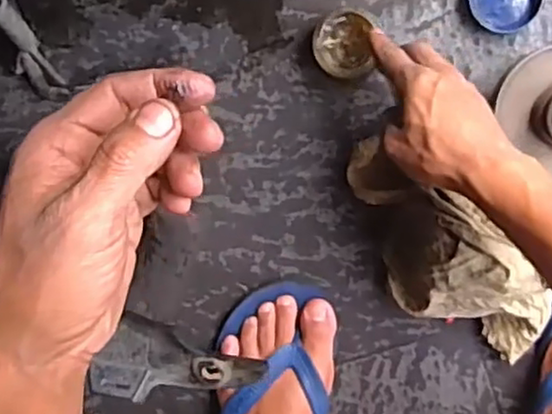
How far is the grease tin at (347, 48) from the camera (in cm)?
59.8
